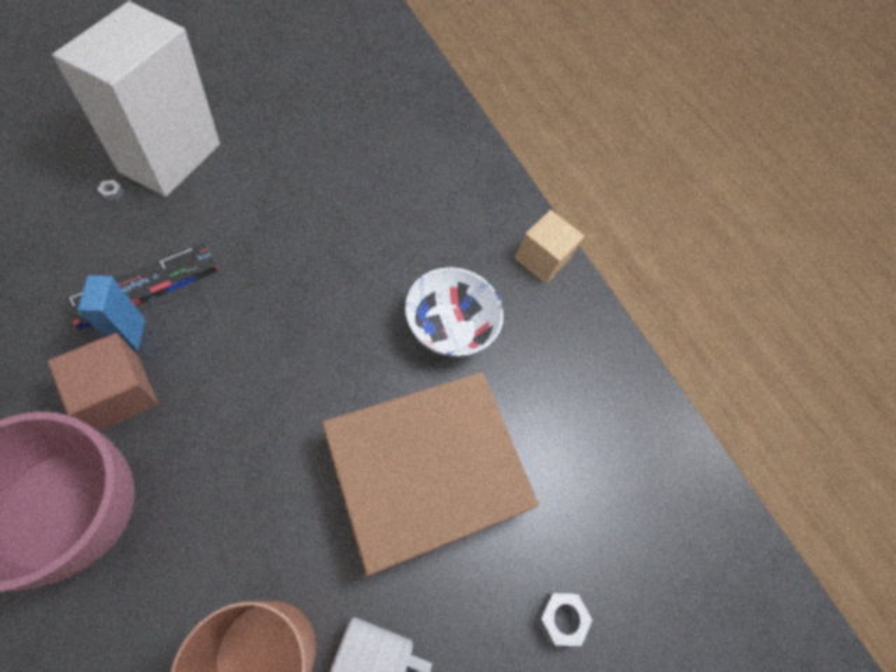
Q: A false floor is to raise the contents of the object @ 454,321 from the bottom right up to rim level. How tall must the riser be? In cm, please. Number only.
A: 3
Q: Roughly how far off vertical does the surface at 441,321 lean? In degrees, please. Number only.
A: 90
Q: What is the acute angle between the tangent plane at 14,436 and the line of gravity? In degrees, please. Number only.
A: 3
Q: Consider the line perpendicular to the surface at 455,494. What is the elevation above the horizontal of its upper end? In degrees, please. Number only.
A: 90
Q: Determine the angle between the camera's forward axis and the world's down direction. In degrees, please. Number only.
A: 27
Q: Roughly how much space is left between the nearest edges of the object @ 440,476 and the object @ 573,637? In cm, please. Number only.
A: 6
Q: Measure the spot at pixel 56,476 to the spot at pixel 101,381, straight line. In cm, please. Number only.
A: 8
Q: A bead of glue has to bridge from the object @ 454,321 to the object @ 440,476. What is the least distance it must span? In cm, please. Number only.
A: 2
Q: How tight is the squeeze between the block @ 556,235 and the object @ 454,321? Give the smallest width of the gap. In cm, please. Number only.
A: 7
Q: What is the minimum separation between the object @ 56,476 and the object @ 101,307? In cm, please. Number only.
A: 7
